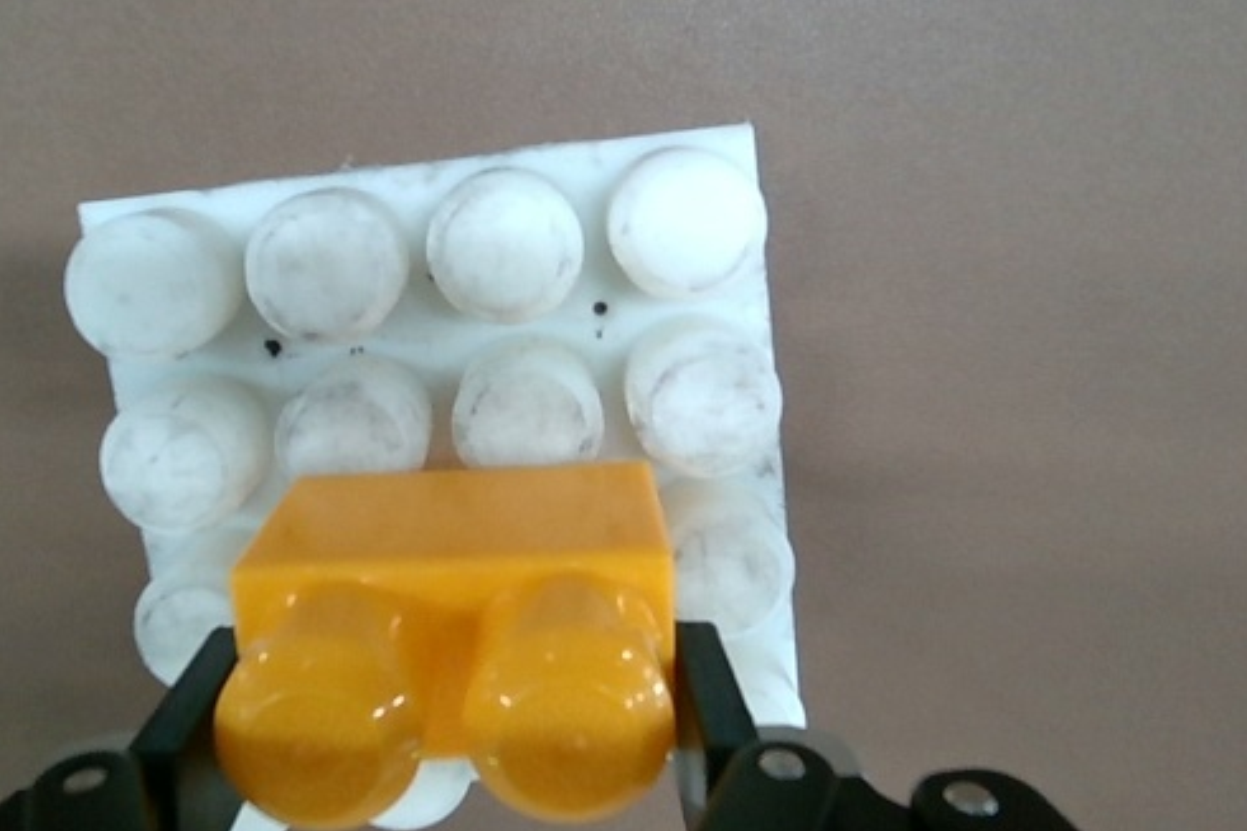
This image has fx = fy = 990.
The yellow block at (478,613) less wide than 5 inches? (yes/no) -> Yes.
